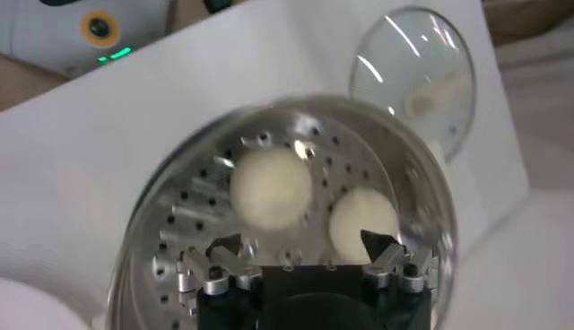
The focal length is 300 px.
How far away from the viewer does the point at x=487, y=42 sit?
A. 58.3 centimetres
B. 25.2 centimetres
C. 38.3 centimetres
A.
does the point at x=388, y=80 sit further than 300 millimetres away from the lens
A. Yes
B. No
A.
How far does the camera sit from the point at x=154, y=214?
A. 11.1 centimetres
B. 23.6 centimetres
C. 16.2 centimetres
B.
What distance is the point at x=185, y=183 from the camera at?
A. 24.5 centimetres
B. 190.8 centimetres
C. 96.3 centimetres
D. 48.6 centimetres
A.
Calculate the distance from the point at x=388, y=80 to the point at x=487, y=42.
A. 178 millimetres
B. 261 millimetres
B.
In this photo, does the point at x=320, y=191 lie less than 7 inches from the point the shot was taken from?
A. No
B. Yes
A.
